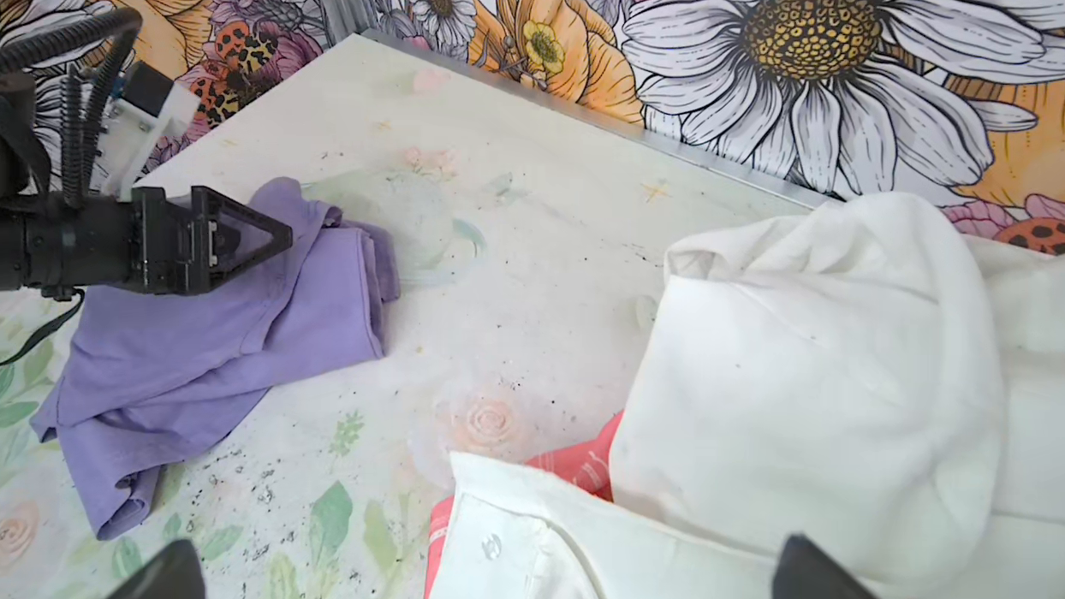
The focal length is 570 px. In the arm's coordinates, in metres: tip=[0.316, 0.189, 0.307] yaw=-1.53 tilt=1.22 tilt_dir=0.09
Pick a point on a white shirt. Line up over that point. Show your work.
White shirt: at (837, 392)
Going straight down, the gripper lands: below the picture
Offset right in the picture ~ 0.141 m
Offset up in the picture ~ 0.100 m
Picture right, in the arm's axes = (cos(yaw), sin(yaw)) = (cos(-1.53), sin(-1.53)) = (0.041, -0.999)
Picture up, in the arm's axes = (-sin(yaw), cos(yaw)) = (0.999, 0.041)
Move = offset right * picture right + offset up * picture up = 0.141 * (0.041, -0.999) + 0.100 * (0.999, 0.041) = (0.106, -0.137) m
Target = tip + move = (0.316, 0.189) + (0.106, -0.137) = (0.422, 0.052) m
Distance to move = sqrt(0.106**2 + (-0.137)**2) = 0.173 m
Lined up before moving (within 0.02 m)? 0.173 >= 0.02, so no
